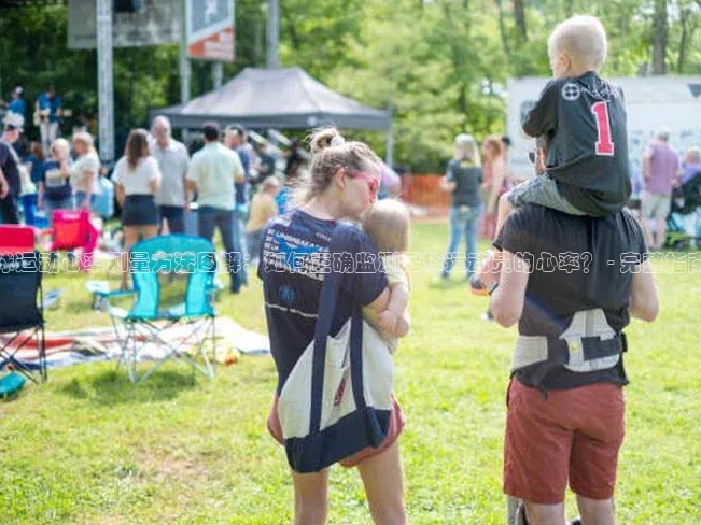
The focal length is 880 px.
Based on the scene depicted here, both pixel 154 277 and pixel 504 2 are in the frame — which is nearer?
pixel 154 277

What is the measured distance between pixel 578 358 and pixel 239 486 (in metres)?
2.35

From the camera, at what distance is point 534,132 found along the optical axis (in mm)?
2552

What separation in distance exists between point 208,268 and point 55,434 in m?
1.90

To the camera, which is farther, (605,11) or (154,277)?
(605,11)

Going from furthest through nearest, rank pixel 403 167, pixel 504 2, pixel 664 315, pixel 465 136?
pixel 504 2 → pixel 403 167 → pixel 465 136 → pixel 664 315

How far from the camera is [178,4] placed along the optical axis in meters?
20.4

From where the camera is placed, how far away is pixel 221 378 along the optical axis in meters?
6.46

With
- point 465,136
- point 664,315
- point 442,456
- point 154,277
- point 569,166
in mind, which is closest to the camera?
point 569,166

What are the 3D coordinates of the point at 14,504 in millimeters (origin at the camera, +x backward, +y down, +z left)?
(-4110, 1129, 1569)

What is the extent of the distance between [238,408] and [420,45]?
24.9 metres

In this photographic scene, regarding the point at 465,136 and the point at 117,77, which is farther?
the point at 117,77

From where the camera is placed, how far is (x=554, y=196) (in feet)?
8.17

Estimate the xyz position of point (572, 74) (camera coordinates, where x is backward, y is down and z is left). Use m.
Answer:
(-2.51, -0.53, -0.63)

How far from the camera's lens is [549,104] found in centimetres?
248

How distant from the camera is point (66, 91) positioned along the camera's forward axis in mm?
23496

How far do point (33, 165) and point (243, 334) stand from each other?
716 cm

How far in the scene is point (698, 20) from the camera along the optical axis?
30.6m

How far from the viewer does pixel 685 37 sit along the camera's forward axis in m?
30.8

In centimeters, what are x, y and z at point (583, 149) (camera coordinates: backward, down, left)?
(-242, -31, -64)

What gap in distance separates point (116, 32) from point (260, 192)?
11817mm

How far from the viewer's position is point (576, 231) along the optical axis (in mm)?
2548

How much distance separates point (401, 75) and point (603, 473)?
87.0ft
